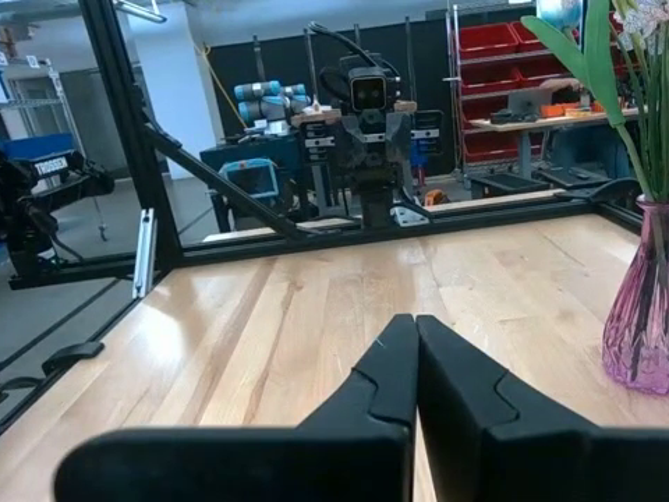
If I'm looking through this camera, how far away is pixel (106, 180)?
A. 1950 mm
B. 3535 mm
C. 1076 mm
C
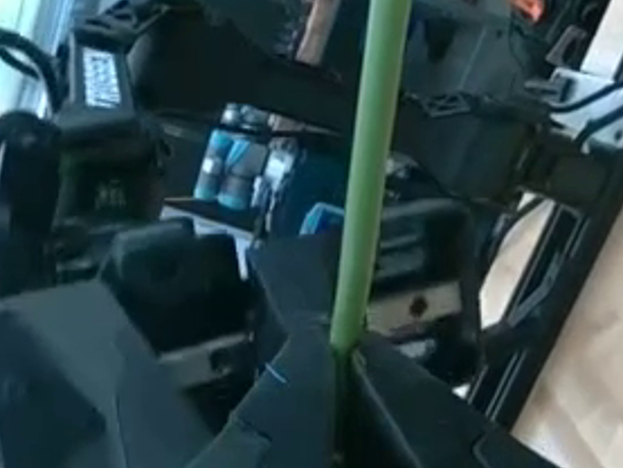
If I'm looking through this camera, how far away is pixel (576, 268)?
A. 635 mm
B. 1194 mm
A
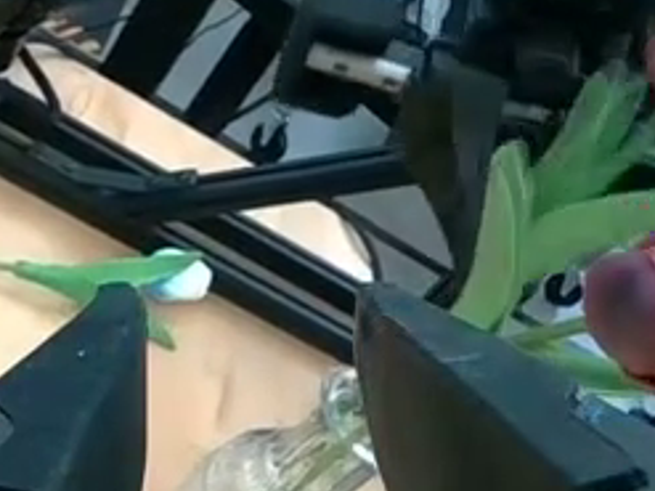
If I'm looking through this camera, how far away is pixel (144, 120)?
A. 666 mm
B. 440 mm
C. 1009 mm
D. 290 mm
A
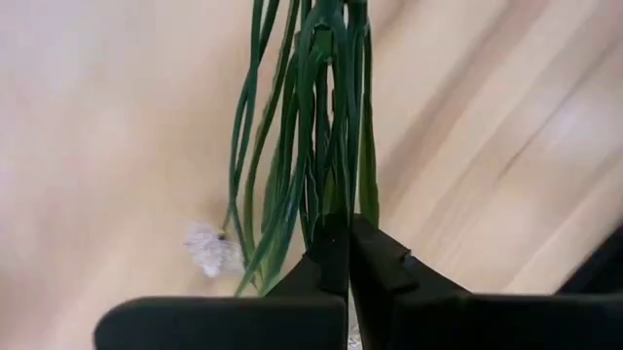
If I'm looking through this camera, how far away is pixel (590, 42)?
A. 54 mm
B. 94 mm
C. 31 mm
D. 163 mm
D
